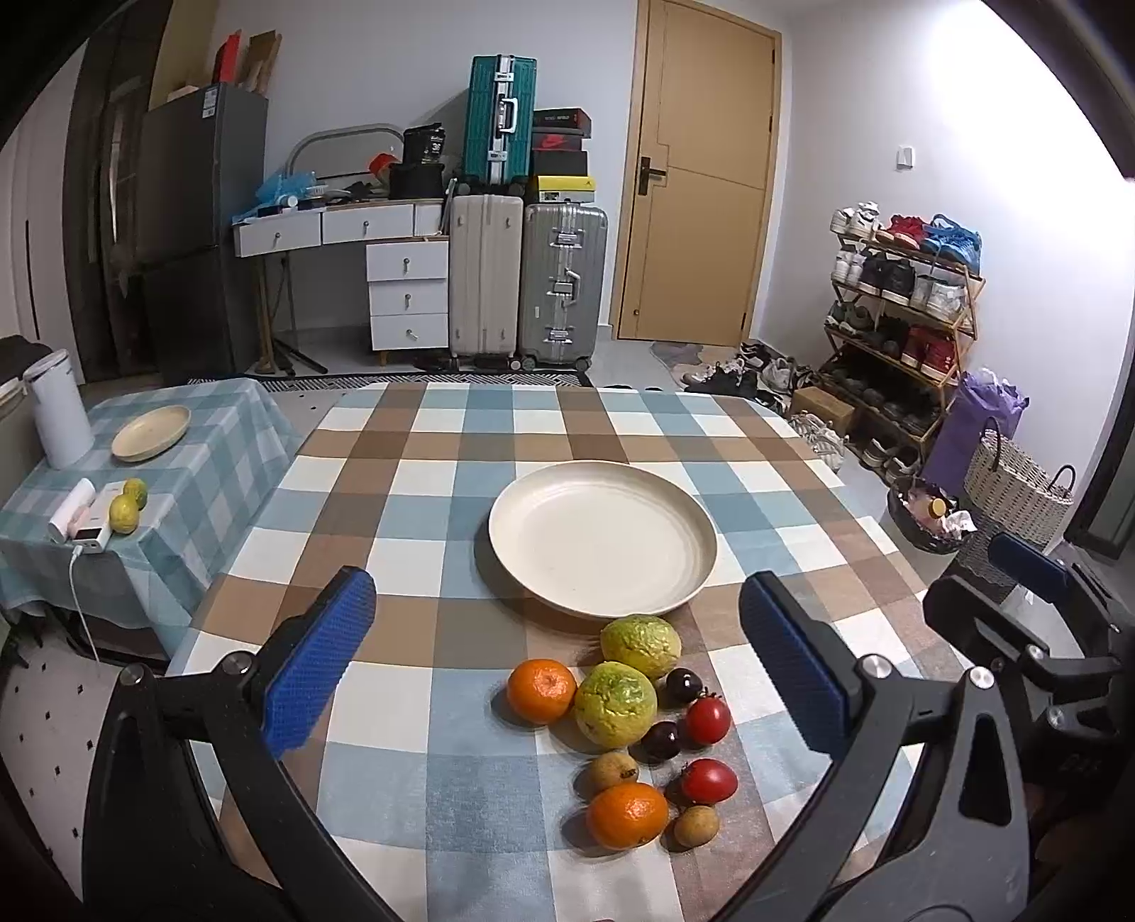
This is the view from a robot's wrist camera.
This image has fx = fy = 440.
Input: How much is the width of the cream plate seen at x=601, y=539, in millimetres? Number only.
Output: 200
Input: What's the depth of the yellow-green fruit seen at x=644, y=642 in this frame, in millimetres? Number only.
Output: 248
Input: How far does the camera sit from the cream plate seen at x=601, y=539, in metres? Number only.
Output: 0.388
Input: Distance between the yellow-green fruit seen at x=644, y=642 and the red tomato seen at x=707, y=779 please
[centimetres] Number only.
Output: 9.9
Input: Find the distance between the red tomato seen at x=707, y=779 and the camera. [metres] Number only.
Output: 0.179
